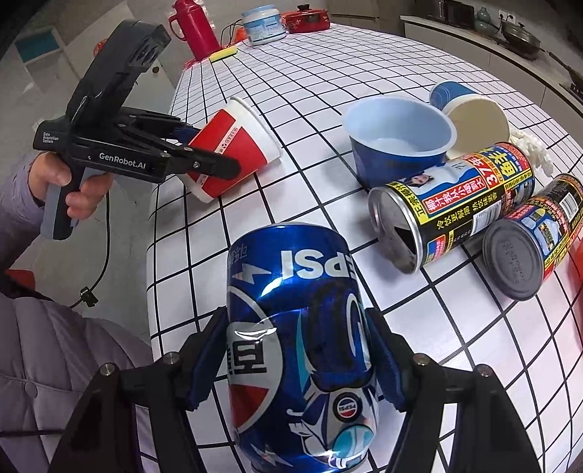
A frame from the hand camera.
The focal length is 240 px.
**Question:** Between the point at column 156, row 144 and the point at column 197, row 374, which is further from where the shot was taken?
**Answer:** The point at column 156, row 144 sits farther back.

**Question:** Between the point at column 289, row 131 and the point at column 401, row 263, which is further from where the shot was taken?
**Answer:** The point at column 289, row 131 sits farther back.

**Question:** Find the distance between the point at column 329, row 411 and the point at column 401, row 263.
**Answer:** About 0.091 m.

**Question:** the depth at the point at column 134, row 372?
**Answer:** Around 0.064 m.

**Question:** So how far away from us is the point at column 184, row 387 in this picture?
**Answer:** I'd say 0.061 m.

**Question:** Q: distance between the point at column 156, row 144 and the point at column 289, row 131?
**Answer:** The distance is about 0.151 m.

**Question:** Estimate the camera's range to the point at column 329, row 411.
**Answer:** Looks like 0.063 m.

